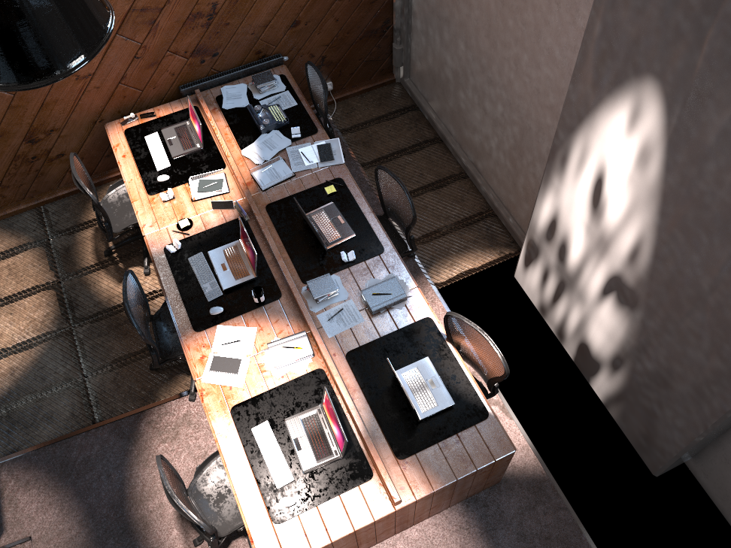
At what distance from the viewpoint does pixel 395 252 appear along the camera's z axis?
201 inches

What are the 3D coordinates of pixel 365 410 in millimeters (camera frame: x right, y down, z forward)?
(-3, 908, 4451)

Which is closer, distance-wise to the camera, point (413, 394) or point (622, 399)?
point (413, 394)

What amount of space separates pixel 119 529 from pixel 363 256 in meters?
2.65

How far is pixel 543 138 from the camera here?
5.04 m

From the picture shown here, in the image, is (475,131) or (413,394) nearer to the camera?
(413,394)

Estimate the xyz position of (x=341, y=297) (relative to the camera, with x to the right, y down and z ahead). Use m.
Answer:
(-0.18, 0.17, 4.92)

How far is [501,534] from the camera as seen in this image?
4.69 m

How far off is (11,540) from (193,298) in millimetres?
2141

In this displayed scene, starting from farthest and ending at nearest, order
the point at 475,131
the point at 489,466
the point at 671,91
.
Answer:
the point at 475,131 → the point at 489,466 → the point at 671,91

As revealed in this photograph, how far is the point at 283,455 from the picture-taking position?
4283mm

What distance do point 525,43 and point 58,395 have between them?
14.8ft

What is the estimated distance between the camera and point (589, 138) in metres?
3.92

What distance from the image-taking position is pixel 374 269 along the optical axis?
16.6 feet

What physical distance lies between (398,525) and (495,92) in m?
3.42

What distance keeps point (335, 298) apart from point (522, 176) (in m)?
1.94

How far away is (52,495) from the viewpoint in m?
4.95

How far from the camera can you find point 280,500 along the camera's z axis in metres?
4.13

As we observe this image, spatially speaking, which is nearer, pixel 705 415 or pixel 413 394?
pixel 705 415

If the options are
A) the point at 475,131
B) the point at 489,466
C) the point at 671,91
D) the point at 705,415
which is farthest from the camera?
the point at 475,131

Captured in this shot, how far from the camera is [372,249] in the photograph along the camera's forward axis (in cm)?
513

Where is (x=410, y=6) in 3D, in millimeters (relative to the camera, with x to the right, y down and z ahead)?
(432, -2543, 6326)

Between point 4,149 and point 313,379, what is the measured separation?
3591 mm
